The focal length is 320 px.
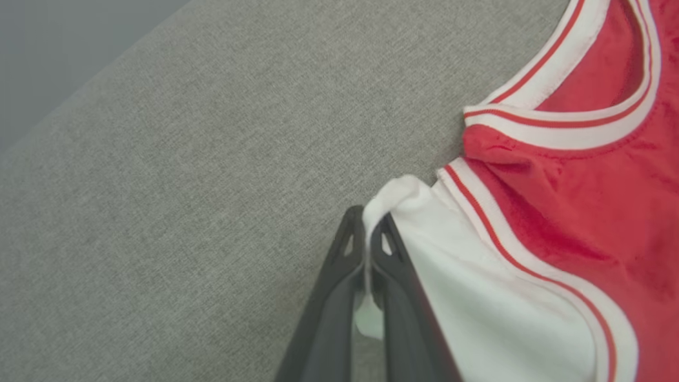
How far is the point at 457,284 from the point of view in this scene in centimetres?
12.7

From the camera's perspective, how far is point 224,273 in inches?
6.53

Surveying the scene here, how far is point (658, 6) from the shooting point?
170 mm

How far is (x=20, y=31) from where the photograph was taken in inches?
13.03

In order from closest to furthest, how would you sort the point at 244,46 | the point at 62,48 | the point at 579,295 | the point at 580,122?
the point at 579,295, the point at 580,122, the point at 244,46, the point at 62,48

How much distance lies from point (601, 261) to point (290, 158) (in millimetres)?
165

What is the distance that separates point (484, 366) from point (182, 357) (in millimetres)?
145

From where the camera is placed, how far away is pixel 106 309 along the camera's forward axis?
0.169 meters

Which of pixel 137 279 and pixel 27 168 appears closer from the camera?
pixel 137 279

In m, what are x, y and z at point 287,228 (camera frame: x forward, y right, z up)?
(0.167, -0.027, -0.020)

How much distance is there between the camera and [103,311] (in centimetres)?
16.9

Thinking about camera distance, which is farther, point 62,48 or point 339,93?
point 62,48

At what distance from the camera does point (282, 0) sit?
0.684 feet

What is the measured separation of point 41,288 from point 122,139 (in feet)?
0.315

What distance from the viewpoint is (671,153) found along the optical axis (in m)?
0.149

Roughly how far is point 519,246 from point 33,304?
26.3cm

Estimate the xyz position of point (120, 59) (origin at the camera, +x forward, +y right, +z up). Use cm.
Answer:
(22.4, -15.4, 9.2)

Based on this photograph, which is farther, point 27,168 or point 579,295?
point 27,168

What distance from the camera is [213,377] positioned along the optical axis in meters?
0.156

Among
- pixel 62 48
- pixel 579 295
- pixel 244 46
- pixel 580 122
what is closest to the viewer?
pixel 579 295

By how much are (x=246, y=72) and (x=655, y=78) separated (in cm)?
23.4

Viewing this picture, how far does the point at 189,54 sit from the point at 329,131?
4.38 inches

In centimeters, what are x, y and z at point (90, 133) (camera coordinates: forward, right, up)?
(20.2, -15.8, 3.7)
